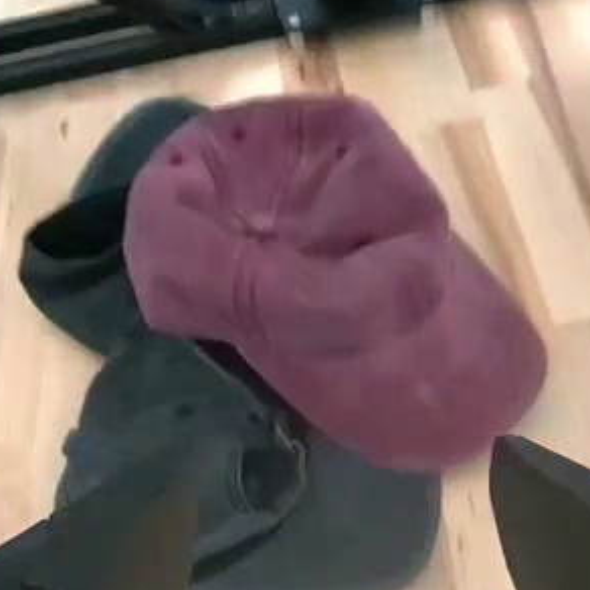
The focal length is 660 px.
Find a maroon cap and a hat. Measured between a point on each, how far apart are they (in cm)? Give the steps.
Maroon cap: at (302, 263), depth ≈ 34.5 cm
Hat: at (320, 522), depth ≈ 34.1 cm
Offset in the image plane ≈ 13.6 cm
Depth offset = 34.5 − 34.1 = 0.4 cm
Total distance = √(offset in the image plane² + depth offset²) = √(13.6² + 0.4²) = 13.6 cm
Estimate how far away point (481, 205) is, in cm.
44.2
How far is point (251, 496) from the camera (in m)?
0.348
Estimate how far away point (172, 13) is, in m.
0.523
